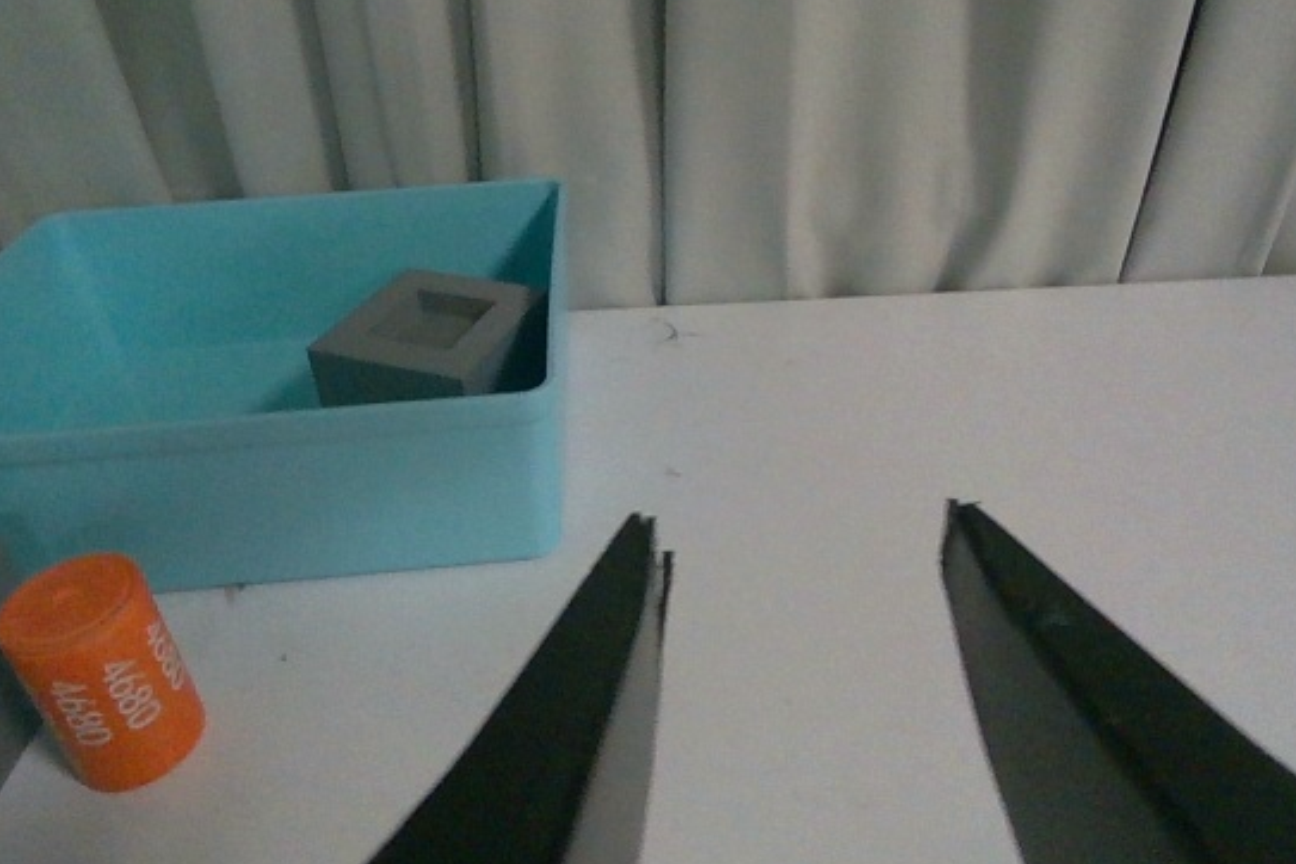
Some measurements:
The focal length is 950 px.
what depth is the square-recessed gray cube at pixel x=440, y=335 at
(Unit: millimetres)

494 mm

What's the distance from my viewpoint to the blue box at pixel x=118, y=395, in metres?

0.589 m

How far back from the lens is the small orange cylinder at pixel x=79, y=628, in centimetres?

32.3 cm

